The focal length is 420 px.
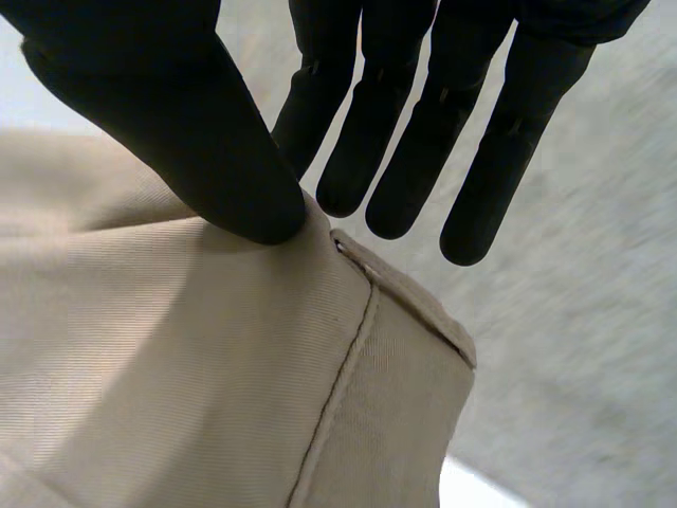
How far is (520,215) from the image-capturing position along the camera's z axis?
1.777 ft

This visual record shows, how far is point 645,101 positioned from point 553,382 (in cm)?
35.7

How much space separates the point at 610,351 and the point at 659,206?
181mm

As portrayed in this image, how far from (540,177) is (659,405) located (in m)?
0.304

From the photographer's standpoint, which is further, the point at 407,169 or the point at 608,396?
the point at 608,396

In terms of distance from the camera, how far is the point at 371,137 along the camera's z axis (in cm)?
13.5

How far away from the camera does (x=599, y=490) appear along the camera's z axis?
1.670 ft

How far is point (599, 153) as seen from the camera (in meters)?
0.503

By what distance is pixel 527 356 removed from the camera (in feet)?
1.778

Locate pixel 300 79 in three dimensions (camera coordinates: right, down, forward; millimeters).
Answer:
(-11, -55, 134)

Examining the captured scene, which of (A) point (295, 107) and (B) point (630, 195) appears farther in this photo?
(B) point (630, 195)

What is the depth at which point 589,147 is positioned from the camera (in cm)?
50.7

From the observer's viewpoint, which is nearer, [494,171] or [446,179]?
[494,171]

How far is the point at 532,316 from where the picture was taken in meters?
0.536

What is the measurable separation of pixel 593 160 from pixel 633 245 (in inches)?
4.39

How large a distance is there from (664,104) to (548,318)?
0.282 metres

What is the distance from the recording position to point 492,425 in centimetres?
56.3

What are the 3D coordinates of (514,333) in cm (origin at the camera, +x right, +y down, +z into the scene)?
(23.7, 11.0, 54.7)

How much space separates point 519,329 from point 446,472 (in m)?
0.208

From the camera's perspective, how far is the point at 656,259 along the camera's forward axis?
48.4 cm

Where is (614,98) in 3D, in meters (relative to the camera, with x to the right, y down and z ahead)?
(0.335, -0.182, 0.495)
